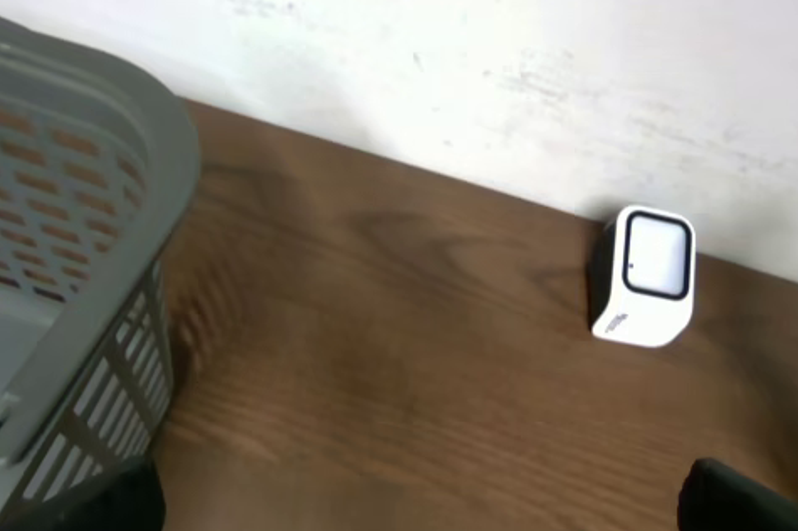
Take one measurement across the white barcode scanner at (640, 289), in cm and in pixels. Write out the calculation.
Physical span ≈ 14.0 cm
Endpoints: (638, 344), (644, 207)
Span in the image = √((644 − 638)² + (344 − 207)²) = 137 px
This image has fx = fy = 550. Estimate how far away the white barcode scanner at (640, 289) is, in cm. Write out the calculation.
Distance from the camera = focal length × physical span ÷ span in the image = 550 × 14.0 ÷ 137 = 56.2 cm
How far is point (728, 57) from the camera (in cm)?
45.7
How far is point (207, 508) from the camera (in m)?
0.419
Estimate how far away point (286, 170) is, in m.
0.592
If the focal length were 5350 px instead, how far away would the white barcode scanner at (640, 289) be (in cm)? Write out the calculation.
Distance from the camera = focal length × physical span ÷ span in the image = 5350 × 14.0 ÷ 137 = 546.7 cm
